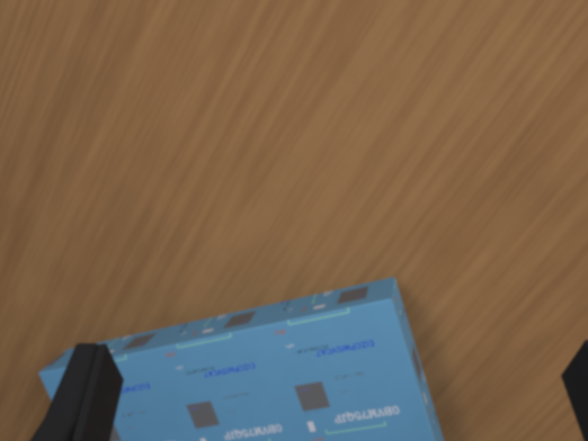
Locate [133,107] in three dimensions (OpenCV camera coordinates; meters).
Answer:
(-0.078, -0.055, 0.272)

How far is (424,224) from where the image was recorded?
0.256m

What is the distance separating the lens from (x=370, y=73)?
24.3 centimetres

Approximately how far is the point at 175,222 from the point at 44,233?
0.077 metres

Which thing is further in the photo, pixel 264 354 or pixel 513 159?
pixel 264 354

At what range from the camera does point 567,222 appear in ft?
0.792

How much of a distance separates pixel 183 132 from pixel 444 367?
0.172m

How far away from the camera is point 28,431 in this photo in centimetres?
34.8

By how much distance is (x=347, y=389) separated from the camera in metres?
0.259

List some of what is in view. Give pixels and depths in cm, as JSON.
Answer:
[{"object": "box", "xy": [275, 398], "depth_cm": 26.9}]

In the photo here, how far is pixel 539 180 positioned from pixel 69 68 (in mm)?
225

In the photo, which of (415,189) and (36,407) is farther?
(36,407)

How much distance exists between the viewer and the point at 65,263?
1.005 feet

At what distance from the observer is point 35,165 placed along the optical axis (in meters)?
0.293

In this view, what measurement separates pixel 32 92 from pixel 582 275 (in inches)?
10.89

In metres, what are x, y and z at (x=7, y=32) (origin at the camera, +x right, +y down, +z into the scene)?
(-0.140, -0.092, 0.276)

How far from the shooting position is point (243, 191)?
10.68 inches

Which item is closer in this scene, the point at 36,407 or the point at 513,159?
the point at 513,159
